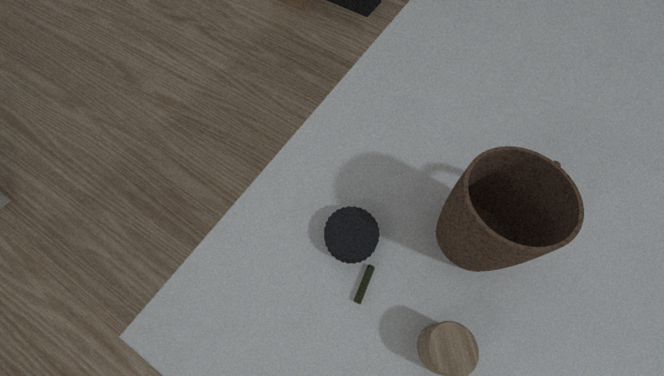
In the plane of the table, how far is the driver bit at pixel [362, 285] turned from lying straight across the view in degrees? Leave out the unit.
66
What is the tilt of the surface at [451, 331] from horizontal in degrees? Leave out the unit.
0
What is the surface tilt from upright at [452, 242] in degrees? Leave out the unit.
5
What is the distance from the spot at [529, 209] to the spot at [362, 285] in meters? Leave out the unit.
0.181
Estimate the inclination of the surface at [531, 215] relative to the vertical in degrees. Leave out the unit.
5
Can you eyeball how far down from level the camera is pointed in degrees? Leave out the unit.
63
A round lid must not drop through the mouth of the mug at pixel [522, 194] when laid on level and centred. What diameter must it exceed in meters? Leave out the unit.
0.087
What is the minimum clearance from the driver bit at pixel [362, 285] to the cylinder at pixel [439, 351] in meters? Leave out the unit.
0.062
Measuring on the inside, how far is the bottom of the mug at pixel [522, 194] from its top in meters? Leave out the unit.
0.102
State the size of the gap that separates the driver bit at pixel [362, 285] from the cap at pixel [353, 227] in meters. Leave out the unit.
0.006
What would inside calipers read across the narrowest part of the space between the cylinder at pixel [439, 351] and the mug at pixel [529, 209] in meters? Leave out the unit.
0.056
